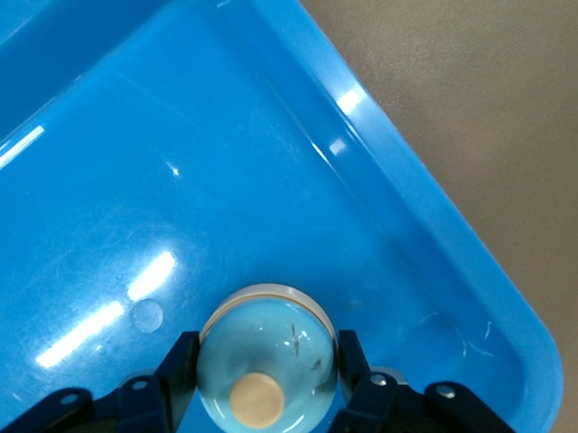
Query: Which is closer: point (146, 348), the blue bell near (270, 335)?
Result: the blue bell near (270, 335)
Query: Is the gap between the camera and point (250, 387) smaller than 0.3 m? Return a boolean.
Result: true
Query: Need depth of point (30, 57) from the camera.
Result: approximately 0.145 m
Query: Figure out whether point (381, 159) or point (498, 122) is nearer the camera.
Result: point (381, 159)
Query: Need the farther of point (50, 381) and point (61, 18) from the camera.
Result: point (50, 381)
